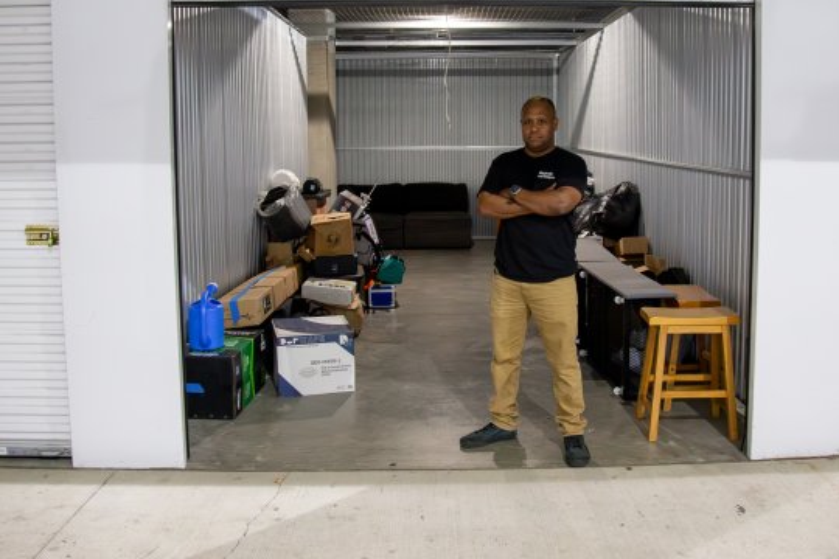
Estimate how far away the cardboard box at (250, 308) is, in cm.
604.7
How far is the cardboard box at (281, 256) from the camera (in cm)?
773.8
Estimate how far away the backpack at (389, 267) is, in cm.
934.4
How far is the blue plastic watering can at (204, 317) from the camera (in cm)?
544.1
